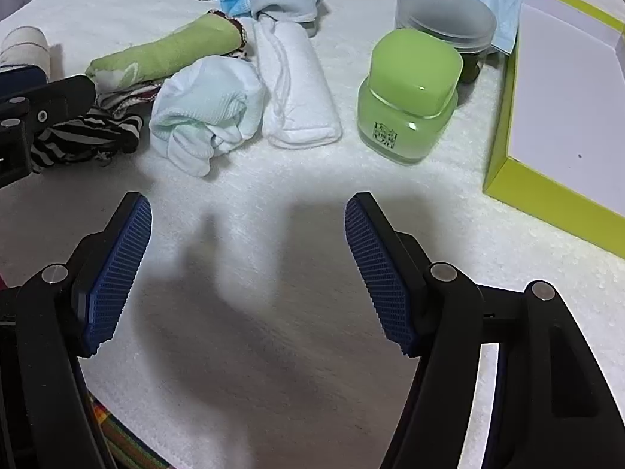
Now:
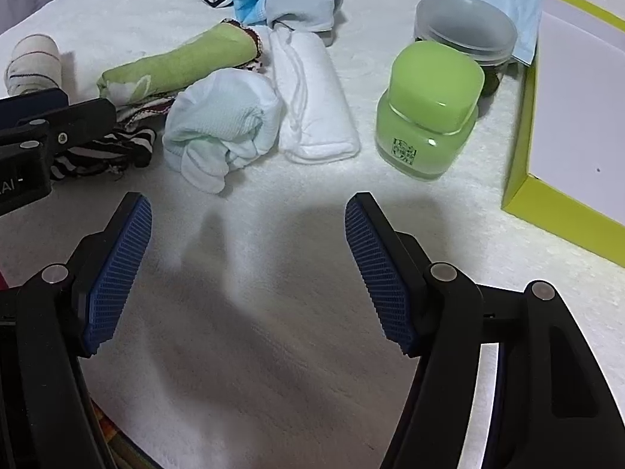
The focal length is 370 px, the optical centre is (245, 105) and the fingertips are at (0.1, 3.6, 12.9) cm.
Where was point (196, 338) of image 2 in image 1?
[183, 320]
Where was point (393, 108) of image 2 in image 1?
[374, 93]
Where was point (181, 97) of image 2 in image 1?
[168, 84]
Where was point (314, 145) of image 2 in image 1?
[297, 130]
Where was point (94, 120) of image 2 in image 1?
[74, 98]
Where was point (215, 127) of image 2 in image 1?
[201, 112]
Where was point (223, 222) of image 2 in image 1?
[209, 206]
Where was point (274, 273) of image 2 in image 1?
[261, 255]
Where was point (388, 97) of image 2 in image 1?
[368, 83]
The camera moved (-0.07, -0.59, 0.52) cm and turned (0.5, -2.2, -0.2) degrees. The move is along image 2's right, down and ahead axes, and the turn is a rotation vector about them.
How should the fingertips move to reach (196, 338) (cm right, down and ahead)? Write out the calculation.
In image 1: (183, 320)
Lens distortion: too large to triangulate
Depth by eye ≈ 14.1 cm
Right of the camera ≈ -2.2 cm
Down from the camera ≈ 10.4 cm
From the fingertips = (right, down, depth) - fingertips = (-2.2, 10.4, 14.1) - (0.1, 3.6, 12.9) = (-2.3, 6.8, 1.2) cm
Between the fingers? no
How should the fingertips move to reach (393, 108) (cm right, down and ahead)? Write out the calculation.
In image 1: (374, 93)
Lens distortion: too large to triangulate
Depth by eye ≈ 17.5 cm
Right of the camera ≈ 7.5 cm
Down from the camera ≈ 0.1 cm
From the fingertips = (right, down, depth) - fingertips = (7.5, 0.1, 17.5) - (0.1, 3.6, 12.9) = (7.4, -3.5, 4.6) cm
Between the fingers? no
